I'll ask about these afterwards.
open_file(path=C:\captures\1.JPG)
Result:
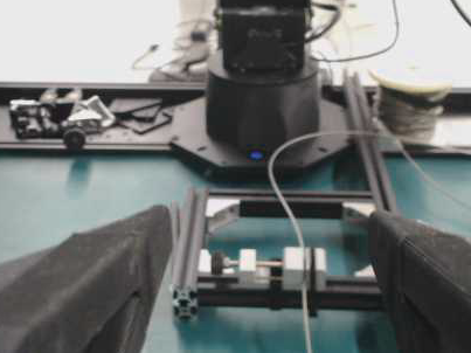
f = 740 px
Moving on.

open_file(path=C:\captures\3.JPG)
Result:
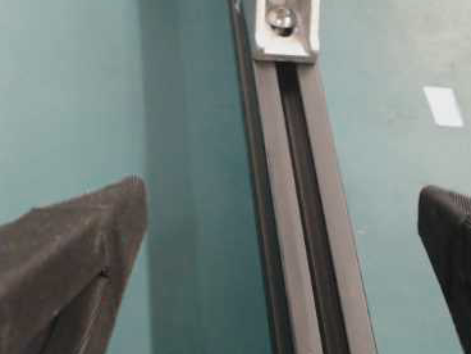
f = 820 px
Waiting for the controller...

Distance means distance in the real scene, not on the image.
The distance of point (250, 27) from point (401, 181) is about 0.071 m.
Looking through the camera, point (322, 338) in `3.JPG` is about 0.186 m away.
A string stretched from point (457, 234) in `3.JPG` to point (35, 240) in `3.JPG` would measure 0.073 m.
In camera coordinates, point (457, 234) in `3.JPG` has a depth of 0.144 m.
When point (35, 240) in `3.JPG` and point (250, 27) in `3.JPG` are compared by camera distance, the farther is point (250, 27) in `3.JPG`.
